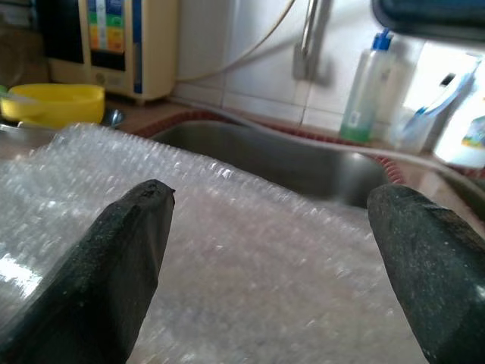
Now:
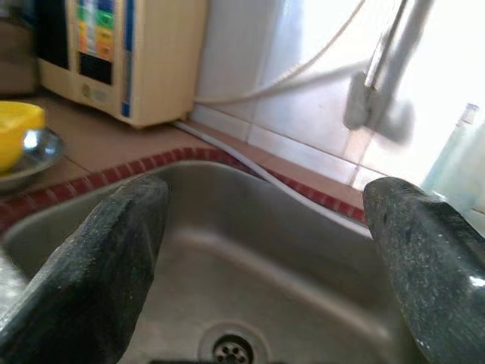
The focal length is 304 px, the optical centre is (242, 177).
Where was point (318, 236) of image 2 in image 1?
[288, 156]
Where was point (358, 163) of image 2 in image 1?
[304, 105]
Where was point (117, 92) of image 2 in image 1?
[129, 75]
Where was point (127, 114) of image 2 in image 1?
[140, 91]
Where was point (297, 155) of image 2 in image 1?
[261, 109]
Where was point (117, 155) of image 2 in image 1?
[144, 119]
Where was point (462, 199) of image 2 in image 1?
[368, 115]
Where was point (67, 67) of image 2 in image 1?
[82, 62]
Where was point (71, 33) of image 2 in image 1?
[83, 34]
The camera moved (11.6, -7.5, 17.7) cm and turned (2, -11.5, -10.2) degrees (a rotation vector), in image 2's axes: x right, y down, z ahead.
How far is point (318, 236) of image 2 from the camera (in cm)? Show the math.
In image 1: (288, 156)
Lens distortion: small
Without the rotation = (288, 156) rotated by (-2, 11.5, 10.2) degrees = (355, 180)
Shift in y = 180 - 236 = -56 px
Pixels from centre = 180 - 177 = 3 px
Depth = (focal length × move down - pixels from centre × move ahead) / shift = (304 × (-7.5) - 3 × 17.7) / (-56) = (-2280 - 53.1) / (-56) = -2333.1 / (-56) = 41.7 cm
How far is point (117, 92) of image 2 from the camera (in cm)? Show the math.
In image 1: (129, 75)
Lens distortion: small
Without the rotation = (129, 75) rotated by (-2, 11.5, 10.2) degrees = (212, 79)
Shift in x = 212 - 117 = 95 px
Pixels from centre = 212 - 242 = -30 px
Depth = (focal length × move right - pixels from centre × move ahead) / shift = (304 × 11.6 - (-30) × 17.7) / 95 = (3526.4 - (-531)) / 95 = 4057.4 / 95 = 42.7 cm
